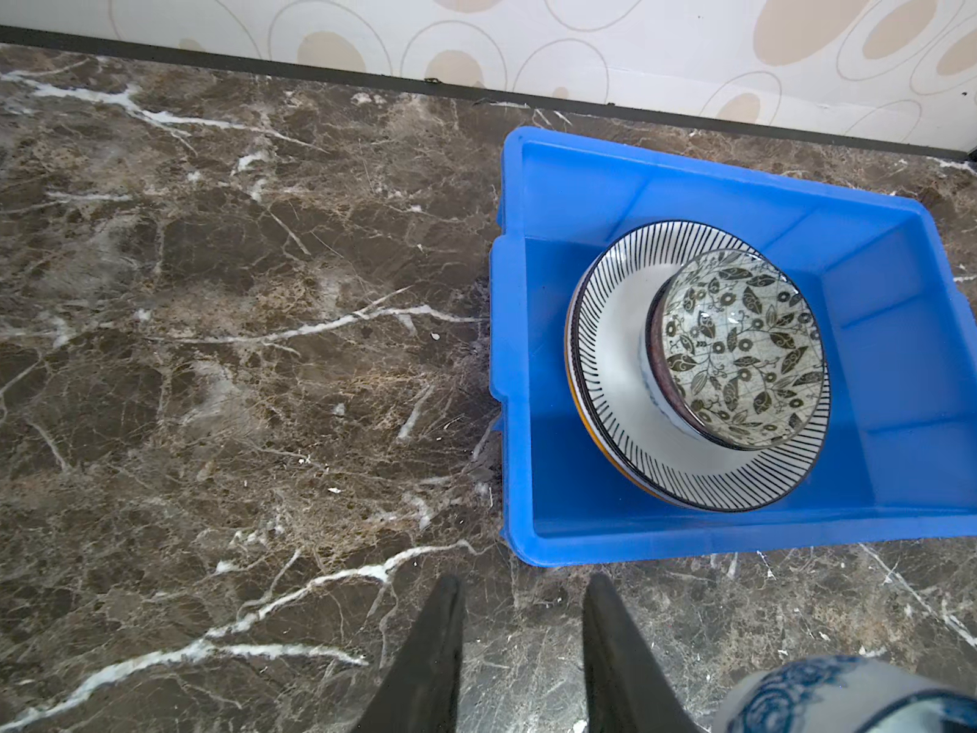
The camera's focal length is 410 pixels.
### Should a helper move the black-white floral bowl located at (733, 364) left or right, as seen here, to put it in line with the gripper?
left

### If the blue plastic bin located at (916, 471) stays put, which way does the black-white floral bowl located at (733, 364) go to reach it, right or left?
right

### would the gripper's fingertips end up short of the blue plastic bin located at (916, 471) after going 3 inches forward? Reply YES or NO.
YES

